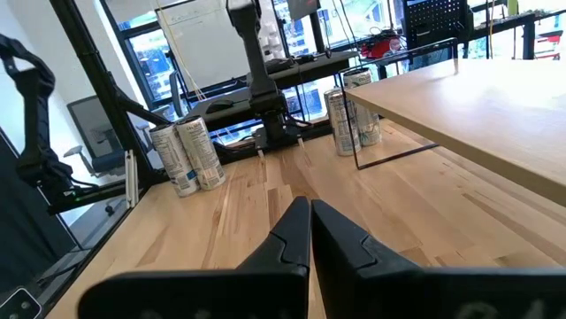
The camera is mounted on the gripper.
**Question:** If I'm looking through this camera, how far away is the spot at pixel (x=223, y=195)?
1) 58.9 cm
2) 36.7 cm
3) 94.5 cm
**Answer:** 1) 58.9 cm

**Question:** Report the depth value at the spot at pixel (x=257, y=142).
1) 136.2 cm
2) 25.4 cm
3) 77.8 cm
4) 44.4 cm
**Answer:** 3) 77.8 cm

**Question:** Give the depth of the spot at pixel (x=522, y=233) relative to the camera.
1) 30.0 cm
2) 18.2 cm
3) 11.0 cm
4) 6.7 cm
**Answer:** 1) 30.0 cm

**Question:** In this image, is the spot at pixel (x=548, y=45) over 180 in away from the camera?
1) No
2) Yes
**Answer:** 1) No

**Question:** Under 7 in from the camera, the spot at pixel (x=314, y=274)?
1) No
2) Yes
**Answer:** 1) No

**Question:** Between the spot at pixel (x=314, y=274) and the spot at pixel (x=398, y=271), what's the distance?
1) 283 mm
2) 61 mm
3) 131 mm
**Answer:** 1) 283 mm

